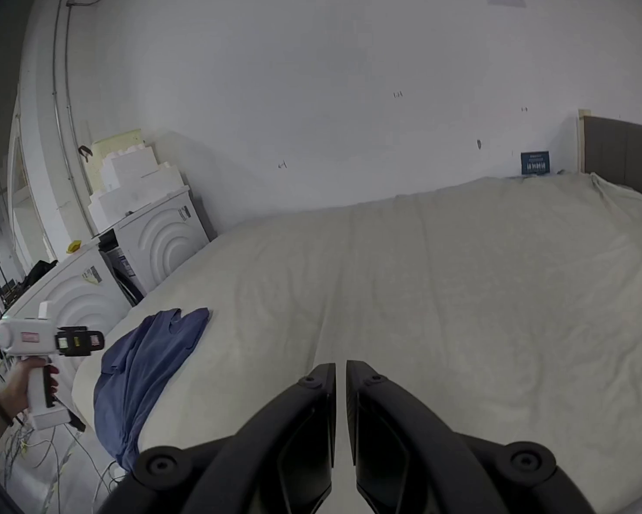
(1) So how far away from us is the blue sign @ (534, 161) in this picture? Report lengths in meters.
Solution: around 0.846 meters
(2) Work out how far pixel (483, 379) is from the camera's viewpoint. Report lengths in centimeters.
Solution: around 26.8 centimeters
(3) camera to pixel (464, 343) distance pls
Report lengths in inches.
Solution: around 13.0 inches
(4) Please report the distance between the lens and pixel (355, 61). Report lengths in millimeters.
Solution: around 892 millimeters
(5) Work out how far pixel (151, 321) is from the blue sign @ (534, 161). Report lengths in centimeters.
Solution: around 174.4 centimeters
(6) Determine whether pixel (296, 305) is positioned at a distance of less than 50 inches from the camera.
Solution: yes
